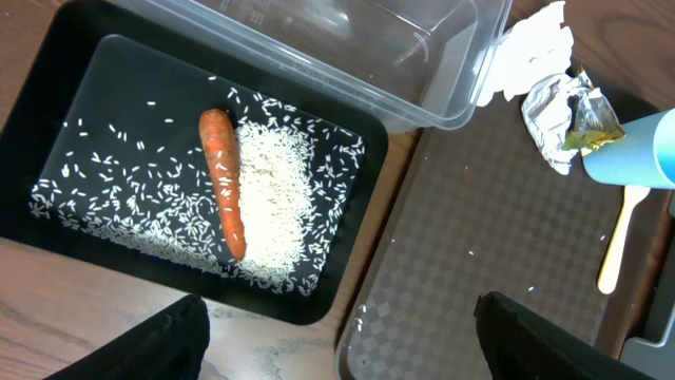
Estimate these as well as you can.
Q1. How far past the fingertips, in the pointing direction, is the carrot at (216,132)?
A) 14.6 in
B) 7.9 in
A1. B

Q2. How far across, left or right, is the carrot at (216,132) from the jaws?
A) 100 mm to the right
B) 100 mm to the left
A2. B

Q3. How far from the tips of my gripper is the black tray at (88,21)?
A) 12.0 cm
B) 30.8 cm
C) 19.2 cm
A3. B

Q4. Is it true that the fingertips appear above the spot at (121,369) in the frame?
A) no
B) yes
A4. B

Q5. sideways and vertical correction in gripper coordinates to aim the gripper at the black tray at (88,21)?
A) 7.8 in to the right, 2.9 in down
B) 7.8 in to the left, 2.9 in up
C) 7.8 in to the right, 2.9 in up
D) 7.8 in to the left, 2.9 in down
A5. B

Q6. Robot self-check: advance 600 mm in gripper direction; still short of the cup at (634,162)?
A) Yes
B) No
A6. B

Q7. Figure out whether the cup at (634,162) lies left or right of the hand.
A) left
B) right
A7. B

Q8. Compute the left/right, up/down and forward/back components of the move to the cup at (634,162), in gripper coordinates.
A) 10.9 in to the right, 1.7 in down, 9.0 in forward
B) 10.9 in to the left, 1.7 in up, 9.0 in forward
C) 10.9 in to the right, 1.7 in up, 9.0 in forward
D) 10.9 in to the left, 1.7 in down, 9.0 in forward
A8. A

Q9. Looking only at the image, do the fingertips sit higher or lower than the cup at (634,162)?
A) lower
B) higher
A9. A

